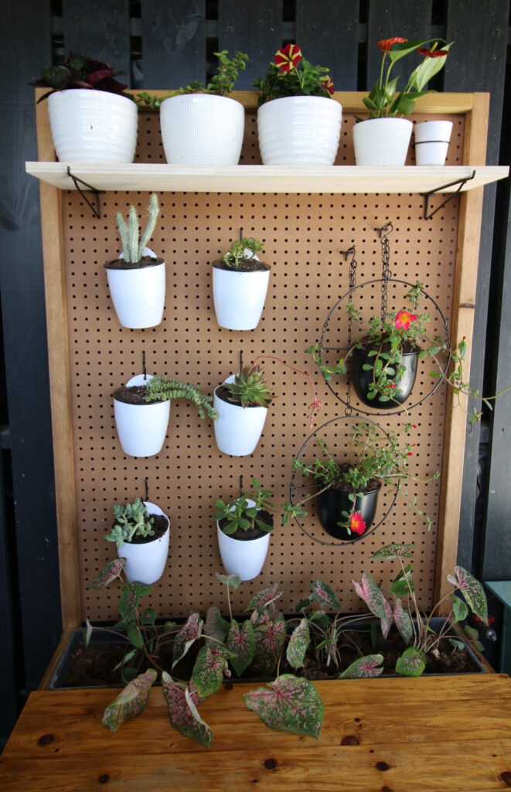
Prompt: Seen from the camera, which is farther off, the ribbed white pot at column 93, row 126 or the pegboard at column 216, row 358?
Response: The pegboard

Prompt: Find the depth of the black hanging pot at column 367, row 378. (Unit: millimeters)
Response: About 1464mm

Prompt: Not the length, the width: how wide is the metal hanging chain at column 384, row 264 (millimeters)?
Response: About 18mm

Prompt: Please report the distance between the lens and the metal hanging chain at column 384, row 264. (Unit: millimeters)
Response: About 1539mm

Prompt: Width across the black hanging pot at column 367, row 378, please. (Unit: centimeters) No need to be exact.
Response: About 14cm

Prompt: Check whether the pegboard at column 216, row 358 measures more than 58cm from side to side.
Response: Yes

